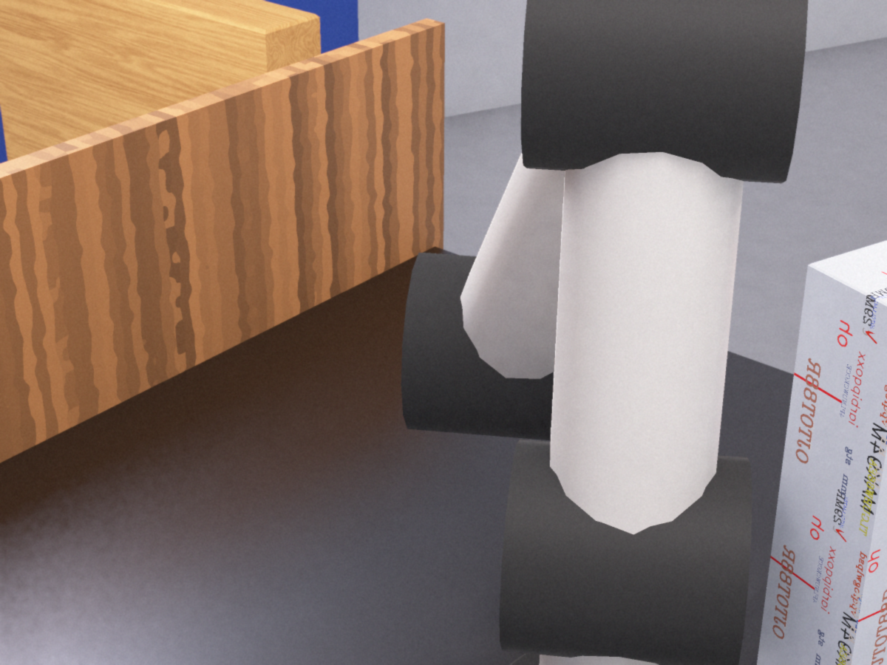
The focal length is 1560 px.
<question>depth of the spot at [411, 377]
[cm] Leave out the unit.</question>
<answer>84.2</answer>
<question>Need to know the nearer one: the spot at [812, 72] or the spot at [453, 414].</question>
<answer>spot at [453, 414]</answer>
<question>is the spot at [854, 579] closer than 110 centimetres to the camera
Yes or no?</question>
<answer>Yes.</answer>
